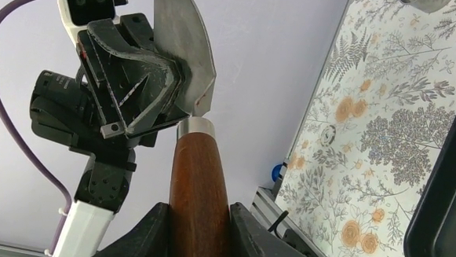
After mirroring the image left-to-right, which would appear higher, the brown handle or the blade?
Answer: The blade
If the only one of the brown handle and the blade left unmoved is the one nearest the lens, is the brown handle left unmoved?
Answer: Yes
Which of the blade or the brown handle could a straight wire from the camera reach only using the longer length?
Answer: The blade
